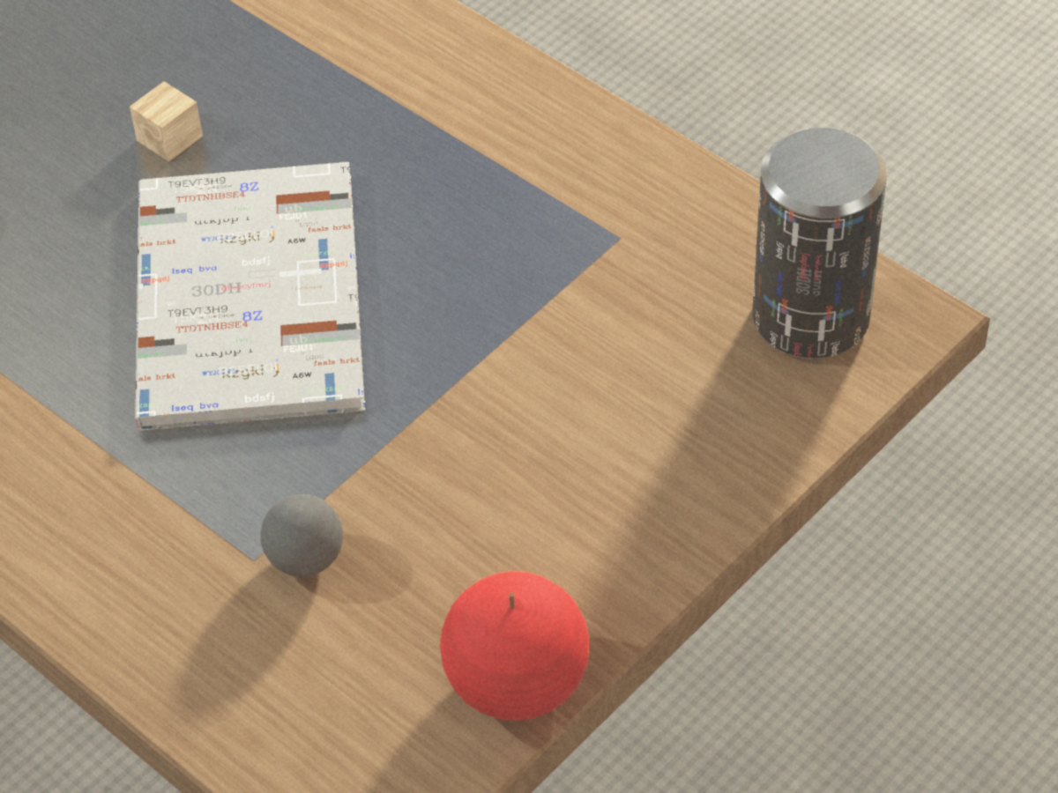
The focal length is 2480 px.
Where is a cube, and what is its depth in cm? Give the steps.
Position in the image: (166, 121)
Endpoints: (146, 94), (186, 148)
Size in pixels = √((186 − 146)² + (148 − 94)²) = 67 px
True size ≈ 4.0 cm
Depth = focal length × true size / size in pixels = 2480 × 4.0 / 67 = 148.1 cm
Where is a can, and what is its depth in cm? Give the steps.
Position in the image: (817, 241)
Endpoints: (803, 358), (828, 127)
Size in pixels = √((828 − 803)² + (358 − 127)²) = 232 px
True size ≈ 13.3 cm
Depth = focal length × true size / size in pixels = 2480 × 13.3 / 232 = 142.2 cm
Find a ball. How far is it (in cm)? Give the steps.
Position in the image: (301, 535)
Endpoints: (260, 535), (342, 535)
Size in pixels = 342 − 260 = 82 px
True size ≈ 4.2 cm
Depth = focal length × true size / size in pixels = 2480 × 4.2 / 82 = 127.0 cm
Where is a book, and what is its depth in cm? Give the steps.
Position in the image: (247, 297)
Endpoints: (137, 302), (357, 289)
Size in pixels = √((357 − 137)² + (302 − 289)²) = 220 px
True size ≈ 12.5 cm
Depth = focal length × true size / size in pixels = 2480 × 12.5 / 220 = 140.9 cm
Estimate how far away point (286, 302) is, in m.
1.400
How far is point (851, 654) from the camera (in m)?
2.154
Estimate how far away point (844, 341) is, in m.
1.367
